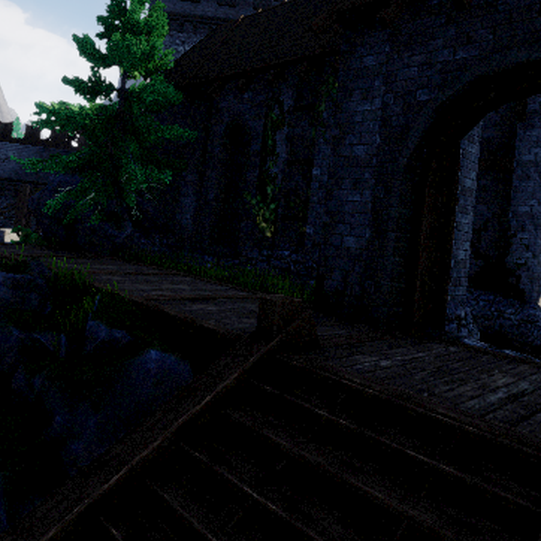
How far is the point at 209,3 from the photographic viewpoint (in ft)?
104

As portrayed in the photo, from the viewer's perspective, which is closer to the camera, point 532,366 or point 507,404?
point 507,404

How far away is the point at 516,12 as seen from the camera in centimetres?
581

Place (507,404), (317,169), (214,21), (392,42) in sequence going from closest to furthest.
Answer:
(507,404), (392,42), (317,169), (214,21)

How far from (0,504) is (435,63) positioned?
7170mm

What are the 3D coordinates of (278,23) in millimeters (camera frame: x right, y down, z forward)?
(277, -7941, 14409)

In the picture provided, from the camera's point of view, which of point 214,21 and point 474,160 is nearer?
point 474,160

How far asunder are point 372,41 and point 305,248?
5735 mm

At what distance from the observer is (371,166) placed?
7.36 m

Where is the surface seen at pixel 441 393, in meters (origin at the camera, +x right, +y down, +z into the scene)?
(1.51, 1.06, 4.35)

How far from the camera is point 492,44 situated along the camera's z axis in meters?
6.04

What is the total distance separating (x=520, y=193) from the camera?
13.4 m

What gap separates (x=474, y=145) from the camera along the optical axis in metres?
9.69

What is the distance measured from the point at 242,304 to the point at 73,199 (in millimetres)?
8201

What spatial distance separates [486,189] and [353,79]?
340 inches

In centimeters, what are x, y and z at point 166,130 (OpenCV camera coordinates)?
(-305, -415, 1375)

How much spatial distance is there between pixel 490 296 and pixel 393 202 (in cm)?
879

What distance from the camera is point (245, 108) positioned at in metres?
14.2

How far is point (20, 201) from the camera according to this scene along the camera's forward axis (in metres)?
32.1

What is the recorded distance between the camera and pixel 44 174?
34.8 metres

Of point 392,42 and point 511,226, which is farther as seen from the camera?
point 511,226

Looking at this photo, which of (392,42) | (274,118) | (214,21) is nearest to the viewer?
(392,42)

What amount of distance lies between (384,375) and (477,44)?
4.71 metres
